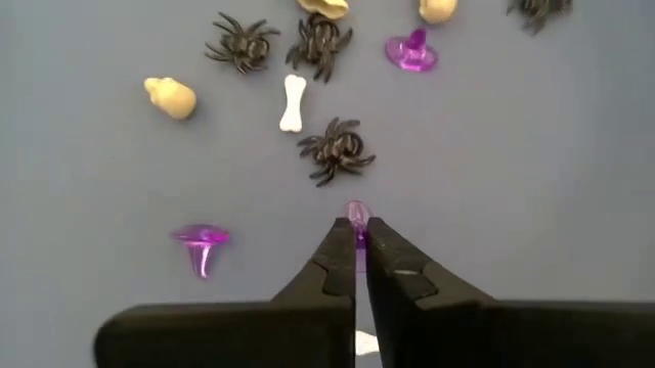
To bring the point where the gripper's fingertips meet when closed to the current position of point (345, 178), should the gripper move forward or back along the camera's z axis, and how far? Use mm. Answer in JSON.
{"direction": "forward", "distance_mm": 38}

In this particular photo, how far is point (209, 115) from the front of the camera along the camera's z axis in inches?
5.90

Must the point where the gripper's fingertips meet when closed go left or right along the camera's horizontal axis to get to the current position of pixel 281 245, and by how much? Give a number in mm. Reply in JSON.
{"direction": "left", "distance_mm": 30}

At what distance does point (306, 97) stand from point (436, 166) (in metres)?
0.066

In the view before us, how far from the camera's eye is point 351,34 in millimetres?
153

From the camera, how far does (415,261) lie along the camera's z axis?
74 mm

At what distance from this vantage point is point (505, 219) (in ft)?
0.476

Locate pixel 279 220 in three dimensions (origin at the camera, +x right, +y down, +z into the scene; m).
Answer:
(-0.020, 0.016, 0.145)

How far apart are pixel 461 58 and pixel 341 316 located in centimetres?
15.2

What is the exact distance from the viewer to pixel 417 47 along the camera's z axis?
147mm

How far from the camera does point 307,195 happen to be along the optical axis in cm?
14.6

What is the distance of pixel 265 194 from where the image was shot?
0.146 metres

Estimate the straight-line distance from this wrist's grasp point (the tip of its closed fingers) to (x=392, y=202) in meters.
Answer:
0.042

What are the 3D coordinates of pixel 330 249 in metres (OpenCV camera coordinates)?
(0.001, 0.016, 0.080)

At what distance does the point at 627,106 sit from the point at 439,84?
8.7 centimetres

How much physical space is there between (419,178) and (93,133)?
0.485 ft

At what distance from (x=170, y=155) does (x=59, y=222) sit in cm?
5.6

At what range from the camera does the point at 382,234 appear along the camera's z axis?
0.297 feet

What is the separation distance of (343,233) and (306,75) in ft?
0.291

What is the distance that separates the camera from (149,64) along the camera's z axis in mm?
152

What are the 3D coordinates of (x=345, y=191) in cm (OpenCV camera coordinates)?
(0.9, 0.4, 14.6)

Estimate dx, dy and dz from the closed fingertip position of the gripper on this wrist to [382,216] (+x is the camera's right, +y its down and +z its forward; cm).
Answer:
(1.4, -0.4, 3.6)
